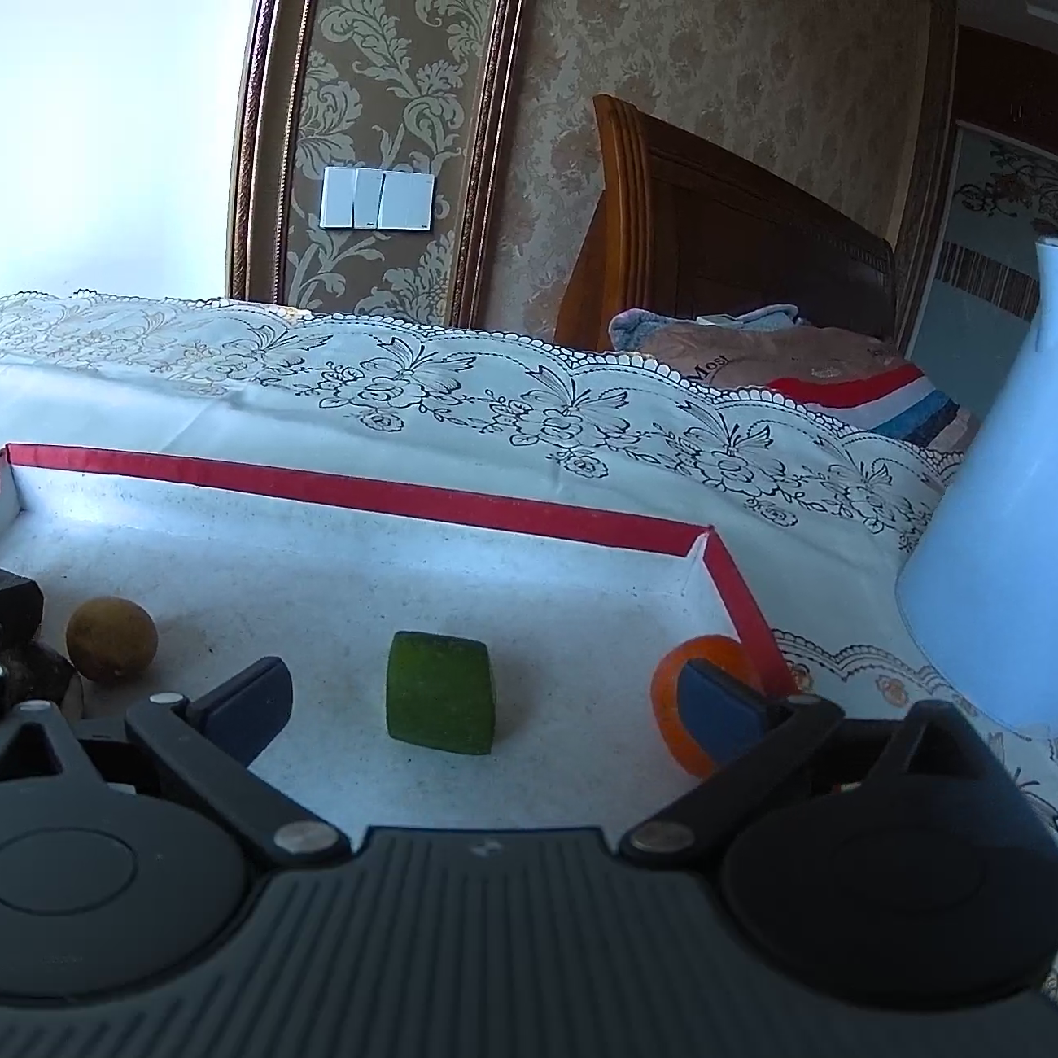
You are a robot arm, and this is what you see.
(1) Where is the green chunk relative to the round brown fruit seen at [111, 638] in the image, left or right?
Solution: right
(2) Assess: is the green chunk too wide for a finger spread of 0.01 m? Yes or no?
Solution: yes
